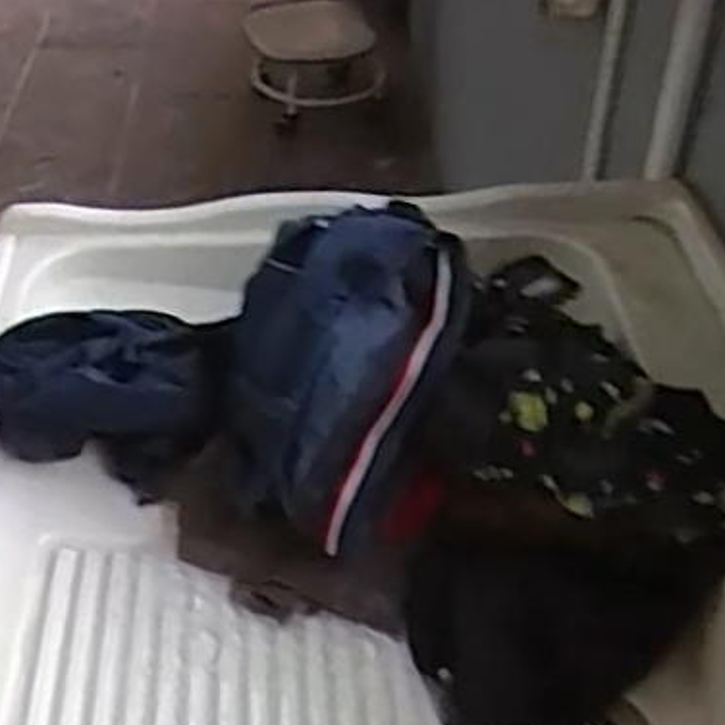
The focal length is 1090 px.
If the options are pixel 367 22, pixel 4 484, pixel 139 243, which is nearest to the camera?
pixel 4 484

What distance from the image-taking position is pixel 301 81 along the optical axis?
2.627 meters

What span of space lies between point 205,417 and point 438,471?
0.494 ft

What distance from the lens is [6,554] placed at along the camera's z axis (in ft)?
2.153

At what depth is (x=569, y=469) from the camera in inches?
24.38

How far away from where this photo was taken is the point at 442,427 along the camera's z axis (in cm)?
63.2

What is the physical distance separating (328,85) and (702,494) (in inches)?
83.33

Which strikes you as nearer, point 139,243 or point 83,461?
point 83,461

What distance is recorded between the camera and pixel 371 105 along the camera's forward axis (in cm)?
254.2

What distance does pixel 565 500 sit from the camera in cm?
61.7

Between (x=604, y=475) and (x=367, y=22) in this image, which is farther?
(x=367, y=22)

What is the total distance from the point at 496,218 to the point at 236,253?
0.209 metres

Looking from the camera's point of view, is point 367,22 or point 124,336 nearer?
point 124,336

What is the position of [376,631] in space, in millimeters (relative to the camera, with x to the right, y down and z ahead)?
(9, 162, 653)

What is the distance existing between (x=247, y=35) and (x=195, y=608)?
7.508 feet

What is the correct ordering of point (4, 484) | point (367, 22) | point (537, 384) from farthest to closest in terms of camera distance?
point (367, 22) → point (4, 484) → point (537, 384)

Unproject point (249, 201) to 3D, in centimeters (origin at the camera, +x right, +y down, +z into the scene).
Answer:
(-9.3, -13.1, 89.6)

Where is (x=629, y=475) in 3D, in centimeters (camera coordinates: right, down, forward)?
(14.7, 6.3, 61.9)

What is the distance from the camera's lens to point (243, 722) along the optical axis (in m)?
0.598

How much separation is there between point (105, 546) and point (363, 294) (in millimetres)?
226

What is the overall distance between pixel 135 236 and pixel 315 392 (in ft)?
1.046

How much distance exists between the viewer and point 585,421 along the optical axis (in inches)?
24.15

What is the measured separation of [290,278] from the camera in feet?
2.142
